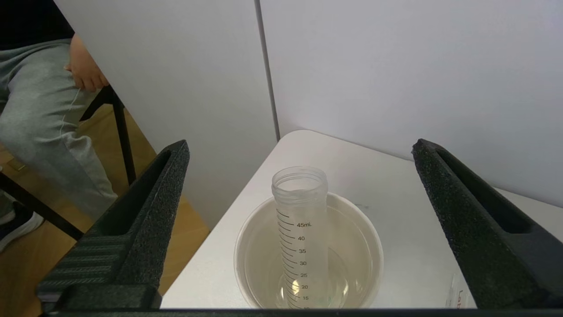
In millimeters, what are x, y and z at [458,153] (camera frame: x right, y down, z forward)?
(175, -2, 274)

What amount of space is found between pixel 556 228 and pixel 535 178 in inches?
1.73

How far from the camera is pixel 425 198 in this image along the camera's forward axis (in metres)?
0.29

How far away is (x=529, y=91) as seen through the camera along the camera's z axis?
21.0cm

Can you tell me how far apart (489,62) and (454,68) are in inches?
0.90

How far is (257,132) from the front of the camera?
0.45 metres

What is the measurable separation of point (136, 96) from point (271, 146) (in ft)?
1.12

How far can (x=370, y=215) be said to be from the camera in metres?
0.28

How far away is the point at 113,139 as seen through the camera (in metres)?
1.60

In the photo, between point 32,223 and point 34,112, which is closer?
point 34,112

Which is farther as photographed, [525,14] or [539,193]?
[539,193]

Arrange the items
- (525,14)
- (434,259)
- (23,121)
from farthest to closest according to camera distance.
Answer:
(23,121), (434,259), (525,14)

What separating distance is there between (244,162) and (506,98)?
1.388 feet

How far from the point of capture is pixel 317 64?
29.1 centimetres

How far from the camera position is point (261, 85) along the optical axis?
357 millimetres

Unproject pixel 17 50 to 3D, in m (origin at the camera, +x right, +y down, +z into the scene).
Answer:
(-0.722, -0.293, 0.779)

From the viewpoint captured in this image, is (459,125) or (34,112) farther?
(34,112)

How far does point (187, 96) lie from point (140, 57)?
98 mm

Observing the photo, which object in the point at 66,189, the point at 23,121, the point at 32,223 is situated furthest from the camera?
the point at 32,223

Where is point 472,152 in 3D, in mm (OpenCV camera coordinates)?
(183, -4, 266)

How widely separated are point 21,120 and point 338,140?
0.85m

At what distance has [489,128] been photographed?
243 mm

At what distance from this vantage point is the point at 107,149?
5.110 feet
